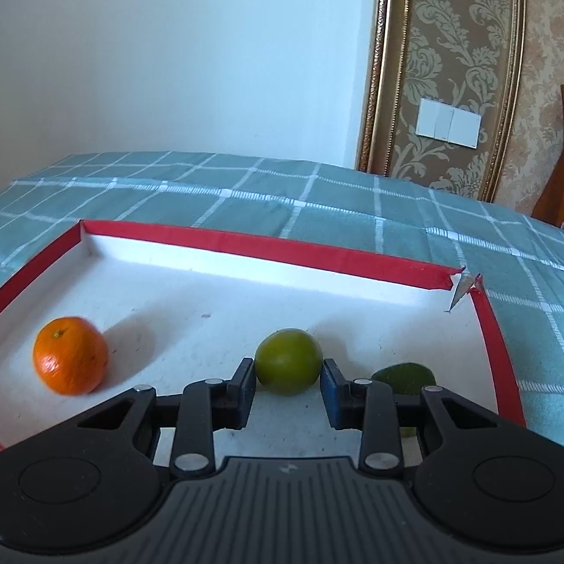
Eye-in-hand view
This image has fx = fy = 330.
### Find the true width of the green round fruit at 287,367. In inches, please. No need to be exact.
1 inch

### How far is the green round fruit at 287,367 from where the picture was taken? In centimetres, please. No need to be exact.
13 centimetres

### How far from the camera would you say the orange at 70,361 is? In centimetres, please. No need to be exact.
13 centimetres

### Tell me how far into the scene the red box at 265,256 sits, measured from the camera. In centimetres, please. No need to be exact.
22 centimetres

